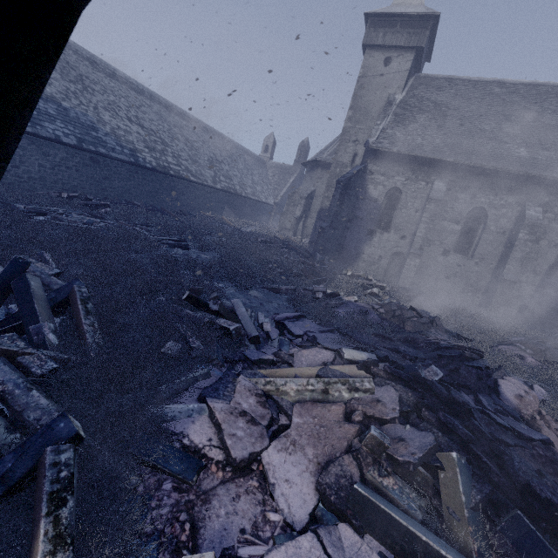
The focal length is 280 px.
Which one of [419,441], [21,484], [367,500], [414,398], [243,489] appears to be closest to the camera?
[21,484]

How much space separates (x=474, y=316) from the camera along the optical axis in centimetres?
1054

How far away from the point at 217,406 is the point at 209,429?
245 mm

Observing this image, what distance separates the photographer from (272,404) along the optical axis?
3.46 meters

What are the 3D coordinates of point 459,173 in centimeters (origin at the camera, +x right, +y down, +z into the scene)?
(960, -558, 1481)

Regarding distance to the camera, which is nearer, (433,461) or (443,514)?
(443,514)

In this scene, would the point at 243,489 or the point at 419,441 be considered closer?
the point at 243,489

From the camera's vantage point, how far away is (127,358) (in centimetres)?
317

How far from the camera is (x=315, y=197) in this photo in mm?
24547

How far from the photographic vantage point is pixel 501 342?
28.0 ft

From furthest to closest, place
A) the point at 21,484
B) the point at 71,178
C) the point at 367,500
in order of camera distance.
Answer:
the point at 71,178
the point at 367,500
the point at 21,484

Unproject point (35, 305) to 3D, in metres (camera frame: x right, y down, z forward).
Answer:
(-3.05, 0.33, 3.49)

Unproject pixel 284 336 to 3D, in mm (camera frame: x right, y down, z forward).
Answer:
(112, 1131, 5523)

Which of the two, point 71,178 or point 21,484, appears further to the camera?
point 71,178

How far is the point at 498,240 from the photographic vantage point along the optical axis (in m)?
14.5

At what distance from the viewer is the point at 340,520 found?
7.63ft

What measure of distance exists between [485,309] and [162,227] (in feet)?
53.3

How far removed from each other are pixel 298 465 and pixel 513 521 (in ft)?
5.59

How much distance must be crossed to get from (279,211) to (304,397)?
35.7m

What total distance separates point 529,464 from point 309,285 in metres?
6.20

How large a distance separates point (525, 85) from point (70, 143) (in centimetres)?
2519

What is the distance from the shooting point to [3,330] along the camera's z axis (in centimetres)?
333

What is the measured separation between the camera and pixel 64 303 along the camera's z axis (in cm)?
400
